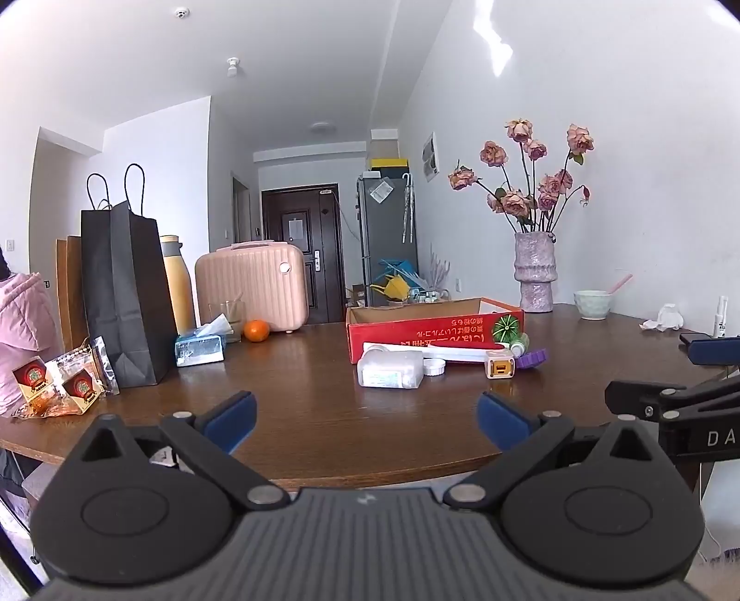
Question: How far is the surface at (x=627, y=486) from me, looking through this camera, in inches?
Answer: 2 inches.

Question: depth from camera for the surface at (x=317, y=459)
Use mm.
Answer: 296 millimeters.

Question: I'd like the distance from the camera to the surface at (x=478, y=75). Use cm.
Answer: 145 centimeters.

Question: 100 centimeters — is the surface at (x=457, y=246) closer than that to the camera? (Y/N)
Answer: N.

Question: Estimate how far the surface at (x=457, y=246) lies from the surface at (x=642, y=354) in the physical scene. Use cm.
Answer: 188 centimeters.

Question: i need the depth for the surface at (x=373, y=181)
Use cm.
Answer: 333 centimeters.

